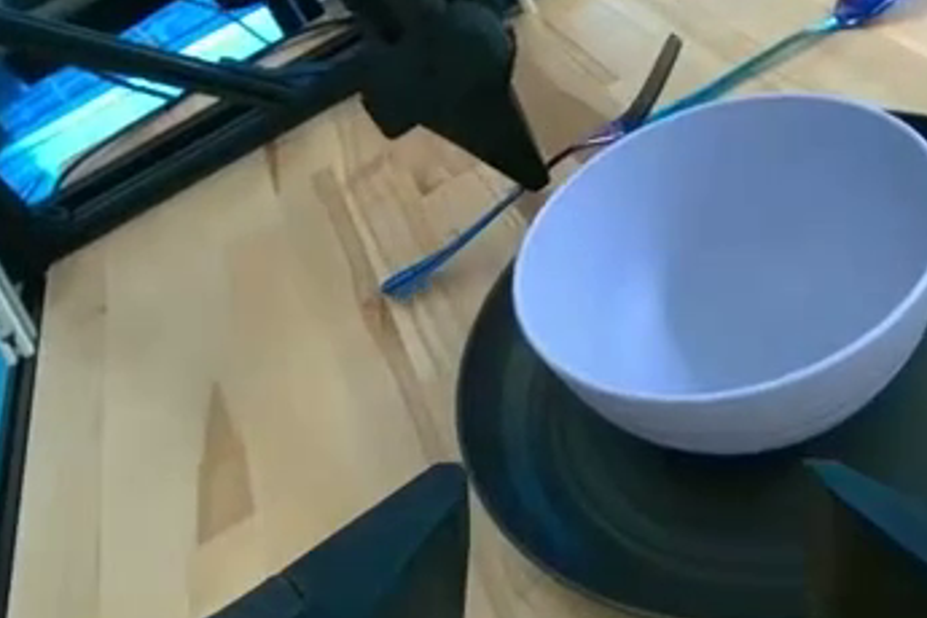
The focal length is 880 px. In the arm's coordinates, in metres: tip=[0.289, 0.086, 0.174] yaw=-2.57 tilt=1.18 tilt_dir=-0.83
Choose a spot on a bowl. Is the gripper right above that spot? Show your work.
Bowl: at (734, 256)
Where the gripper would land: below the picture
Gap right in the picture ≈ 0.002 m
Gap up in the picture ≈ 0.226 m
Picture right, in the arm's axes = (cos(yaw), sin(yaw)) = (cos(-2.57), sin(-2.57)) = (-0.841, -0.541)
Picture up, in the arm's axes = (-sin(yaw), cos(yaw)) = (0.541, -0.841)
Move = gap right × picture right + gap up × picture up = 0.002 × (-0.841, -0.541) + 0.226 × (0.541, -0.841) = (0.121, -0.191) m
Goal = tip + move = (0.289, 0.086) + (0.121, -0.191) = (0.410, -0.105) m
Distance to move = √(0.121² + (-0.191)²) = 0.226 m
Lined up (within 0.02 m)? 0.226 ≥ 0.02, so no
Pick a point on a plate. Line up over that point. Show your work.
Plate: at (662, 525)
Where the gripper would land: below the picture
Gap right in the picture ≈ -0.046 m
Gap up in the picture ≈ 0.119 m
Picture right, in the arm's axes = (cos(yaw), sin(yaw)) = (cos(-2.57), sin(-2.57)) = (-0.841, -0.541)
Picture up, in the arm's axes = (-sin(yaw), cos(yaw)) = (0.541, -0.841)
Move = gap right × picture right + gap up × picture up = -0.046 × (-0.841, -0.541) + 0.119 × (0.541, -0.841) = (0.103, -0.075) m
Goal = tip + move = (0.289, 0.086) + (0.103, -0.075) = (0.392, 0.011) m
Distance to move = √(0.103² + (-0.075)²) = 0.127 m
Lined up already (within 0.02 m)? 0.127 ≥ 0.02, so no
